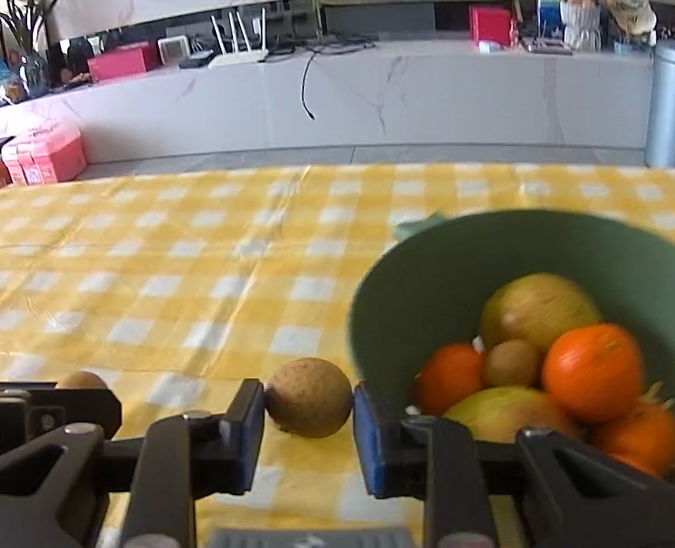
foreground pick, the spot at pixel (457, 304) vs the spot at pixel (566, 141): The spot at pixel (457, 304).
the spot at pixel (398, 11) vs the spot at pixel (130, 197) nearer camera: The spot at pixel (130, 197).
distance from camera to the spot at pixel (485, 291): 0.297 m.
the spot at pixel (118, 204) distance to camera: 0.553 m.
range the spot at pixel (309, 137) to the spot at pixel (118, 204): 1.266 m.
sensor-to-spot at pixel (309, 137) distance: 1.752 m.
